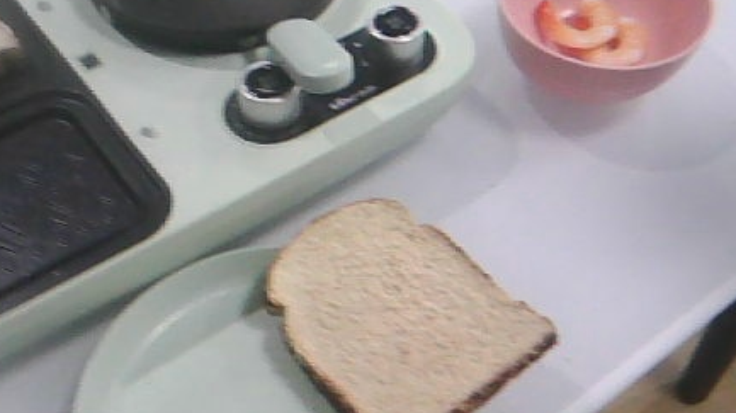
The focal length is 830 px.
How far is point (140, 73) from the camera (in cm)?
46.0
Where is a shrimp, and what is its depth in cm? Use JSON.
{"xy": [570, 36], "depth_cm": 55.6}
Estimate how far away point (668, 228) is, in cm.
49.9
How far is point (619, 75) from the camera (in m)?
0.487
